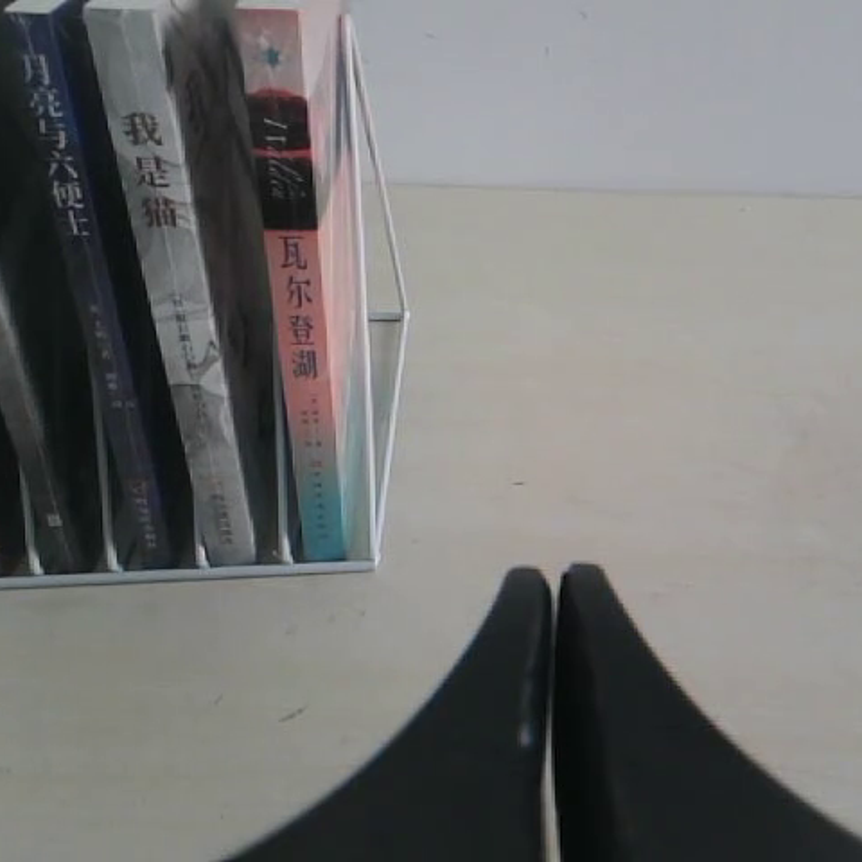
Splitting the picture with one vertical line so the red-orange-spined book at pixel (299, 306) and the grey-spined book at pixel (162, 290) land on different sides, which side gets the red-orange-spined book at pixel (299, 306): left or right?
right
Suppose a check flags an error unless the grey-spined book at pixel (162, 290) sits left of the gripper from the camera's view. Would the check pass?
yes
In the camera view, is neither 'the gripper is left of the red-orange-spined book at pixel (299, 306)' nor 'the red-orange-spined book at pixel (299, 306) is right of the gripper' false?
no
